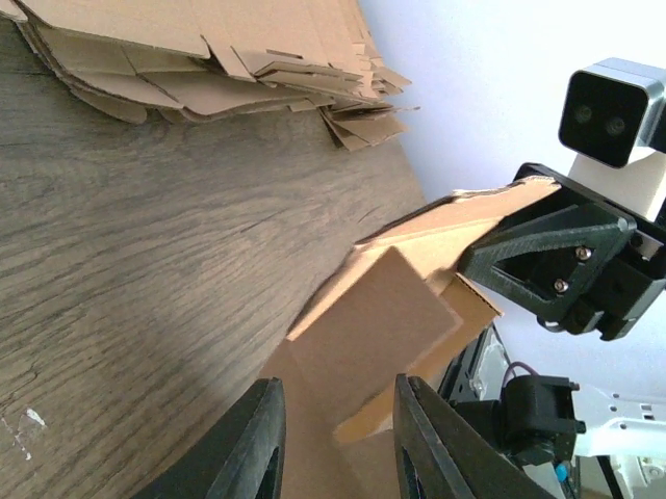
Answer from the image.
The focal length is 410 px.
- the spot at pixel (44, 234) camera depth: 228 millimetres.
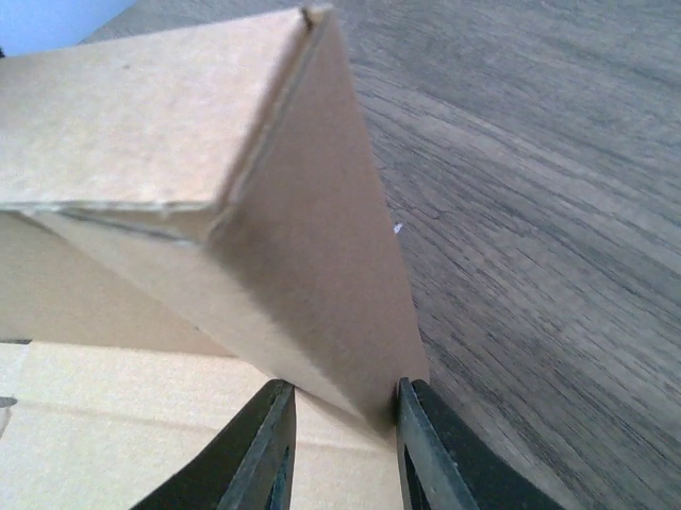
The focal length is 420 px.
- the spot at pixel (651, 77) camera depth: 195 millimetres.
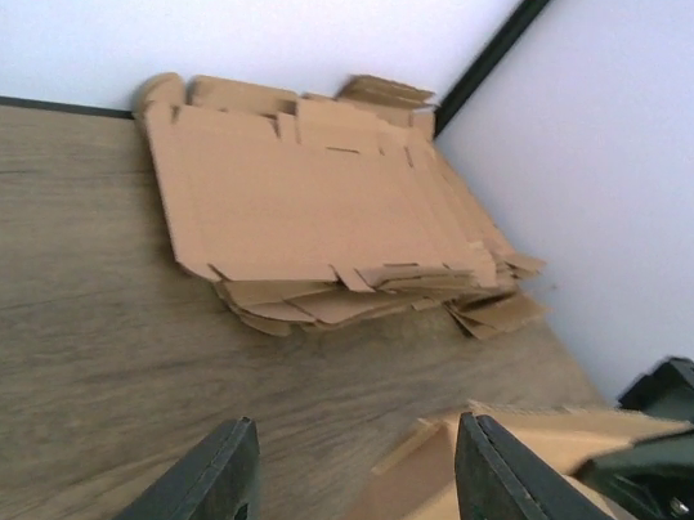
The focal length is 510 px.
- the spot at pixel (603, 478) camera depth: 238 millimetres.
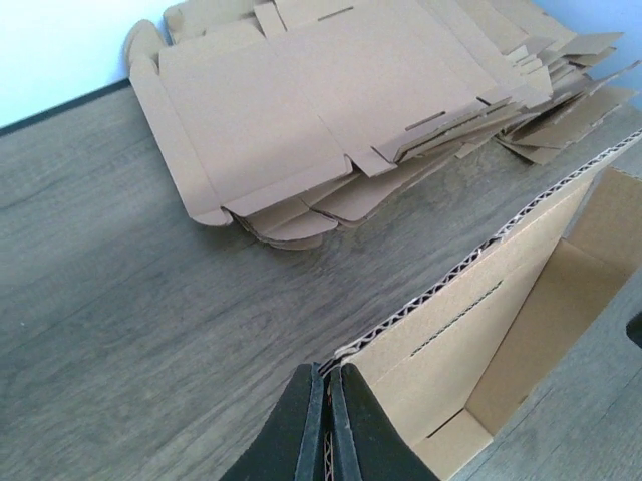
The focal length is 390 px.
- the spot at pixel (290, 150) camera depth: 392 millimetres.
